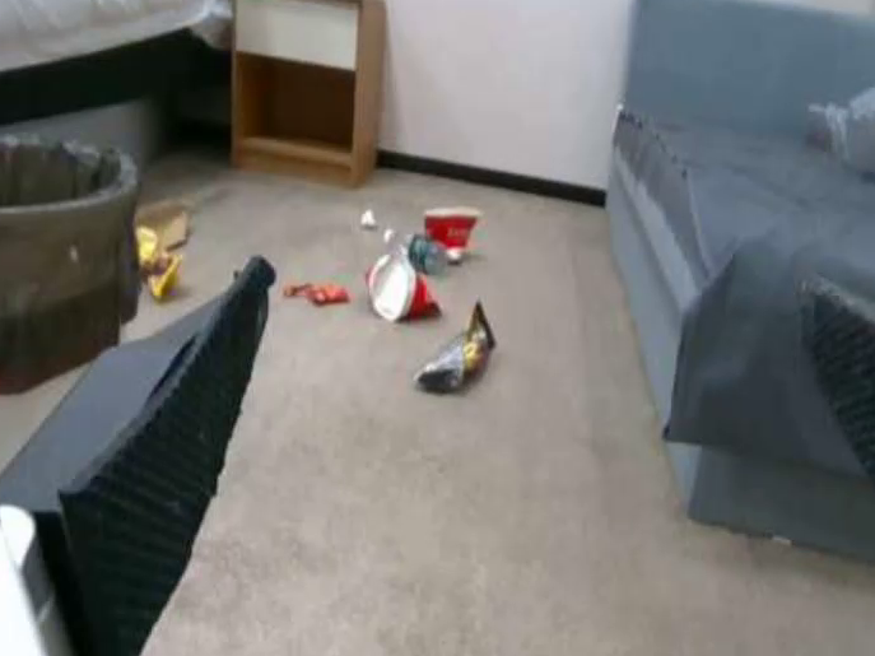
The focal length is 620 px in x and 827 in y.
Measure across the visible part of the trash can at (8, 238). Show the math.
Real size ≈ 27.2 cm
Opposite edges: (8, 136), (8, 392)
Size in pixels = 392 − 136 = 256 px
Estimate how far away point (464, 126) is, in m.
2.078
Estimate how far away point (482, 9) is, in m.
1.968
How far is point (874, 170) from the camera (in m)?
1.213
